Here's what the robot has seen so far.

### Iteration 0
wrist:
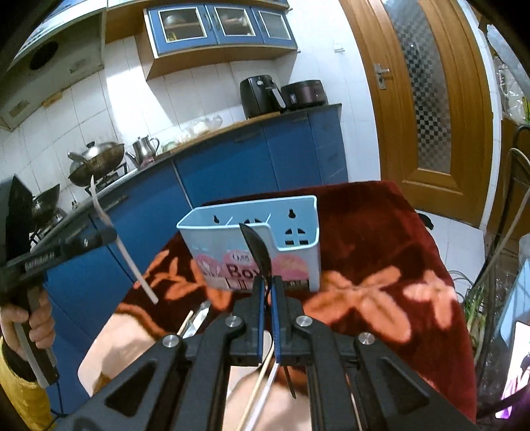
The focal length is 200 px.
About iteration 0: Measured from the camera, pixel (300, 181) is 118.4 cm away.

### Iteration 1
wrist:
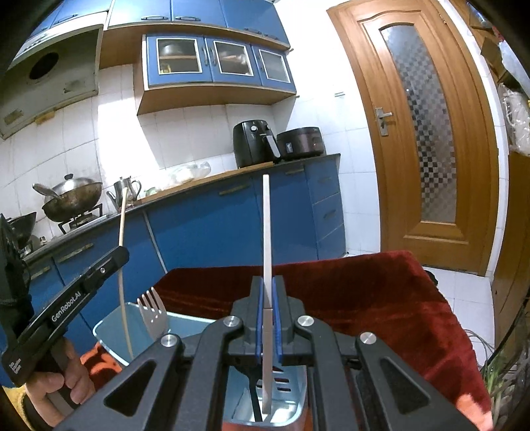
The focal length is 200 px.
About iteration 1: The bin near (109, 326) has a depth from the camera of 14.5 cm.
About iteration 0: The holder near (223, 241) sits 24.9 cm from the camera.
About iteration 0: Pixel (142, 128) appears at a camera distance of 92.9 cm.
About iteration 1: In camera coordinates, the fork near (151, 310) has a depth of 13.3 cm.
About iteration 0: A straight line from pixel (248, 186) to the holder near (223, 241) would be 73.5 cm long.
